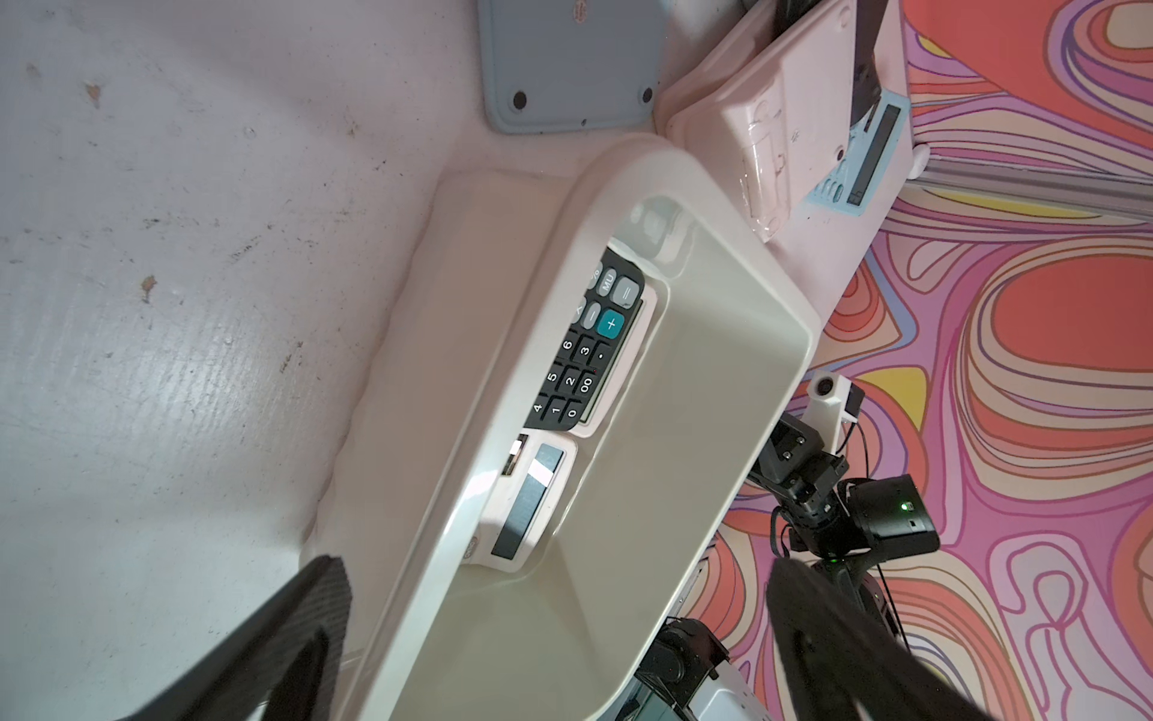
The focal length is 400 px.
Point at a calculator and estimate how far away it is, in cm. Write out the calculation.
Location: (610, 304)
Opposite edges: (550, 429), (629, 262)
Size in pixels = √((629 − 550)² + (429 − 262)²) = 185 px
True size ≈ 11.7 cm
Depth = focal length × true size ÷ size in pixels = 400 × 11.7 ÷ 185 = 25.3 cm
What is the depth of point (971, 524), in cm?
58.5
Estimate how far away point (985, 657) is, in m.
0.55
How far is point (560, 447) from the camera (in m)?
0.30
